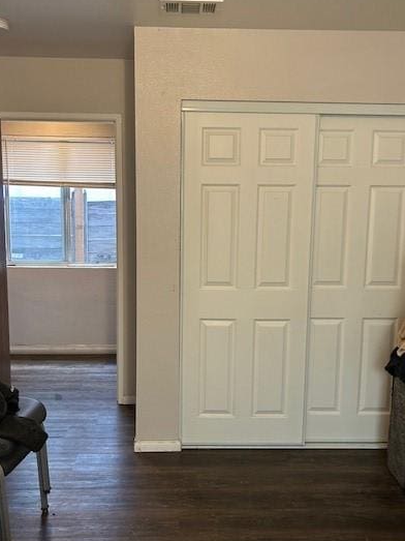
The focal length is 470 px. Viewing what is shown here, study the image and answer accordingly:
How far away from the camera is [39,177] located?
4633 mm

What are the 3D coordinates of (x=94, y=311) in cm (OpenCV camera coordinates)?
(-108, 41, 472)

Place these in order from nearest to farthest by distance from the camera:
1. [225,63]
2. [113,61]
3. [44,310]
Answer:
[225,63] < [113,61] < [44,310]

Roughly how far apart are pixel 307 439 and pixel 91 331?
8.38 ft

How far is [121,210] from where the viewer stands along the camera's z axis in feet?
11.1

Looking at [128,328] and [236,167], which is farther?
[128,328]

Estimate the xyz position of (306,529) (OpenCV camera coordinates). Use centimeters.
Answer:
(48, 119, 219)

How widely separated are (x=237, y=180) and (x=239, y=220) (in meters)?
0.23

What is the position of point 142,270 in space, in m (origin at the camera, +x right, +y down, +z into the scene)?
(-0.35, 0.00, 2.70)

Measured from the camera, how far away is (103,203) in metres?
4.77

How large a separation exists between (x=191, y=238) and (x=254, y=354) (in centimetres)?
79

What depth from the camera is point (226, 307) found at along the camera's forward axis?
2.78 metres

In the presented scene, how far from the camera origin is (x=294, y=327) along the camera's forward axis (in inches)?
111

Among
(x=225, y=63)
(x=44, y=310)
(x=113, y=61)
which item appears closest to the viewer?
(x=225, y=63)

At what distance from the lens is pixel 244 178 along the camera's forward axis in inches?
105

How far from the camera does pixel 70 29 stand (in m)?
2.62

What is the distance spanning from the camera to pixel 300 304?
2787 millimetres

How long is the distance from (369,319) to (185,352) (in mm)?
1116

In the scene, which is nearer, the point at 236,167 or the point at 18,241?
the point at 236,167

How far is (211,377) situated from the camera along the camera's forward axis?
9.29 ft

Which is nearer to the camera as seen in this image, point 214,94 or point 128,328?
point 214,94

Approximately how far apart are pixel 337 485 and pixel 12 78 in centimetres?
327

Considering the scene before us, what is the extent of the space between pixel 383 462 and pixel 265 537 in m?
1.04
